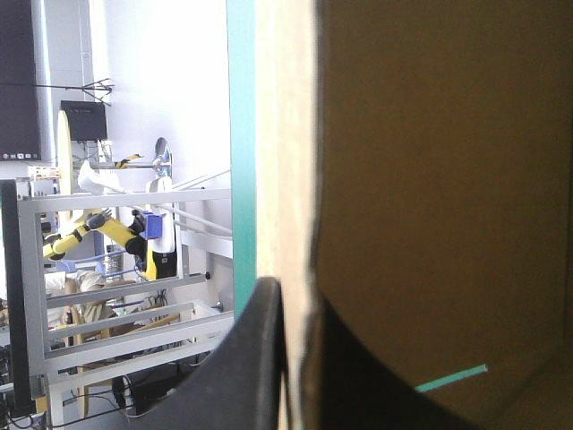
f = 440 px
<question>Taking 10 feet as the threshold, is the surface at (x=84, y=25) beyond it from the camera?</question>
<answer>yes</answer>
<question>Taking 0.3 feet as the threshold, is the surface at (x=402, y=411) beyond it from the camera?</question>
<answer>no</answer>
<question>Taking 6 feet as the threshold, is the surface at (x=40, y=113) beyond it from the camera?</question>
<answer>yes</answer>
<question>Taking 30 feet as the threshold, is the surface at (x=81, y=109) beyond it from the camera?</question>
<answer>no</answer>
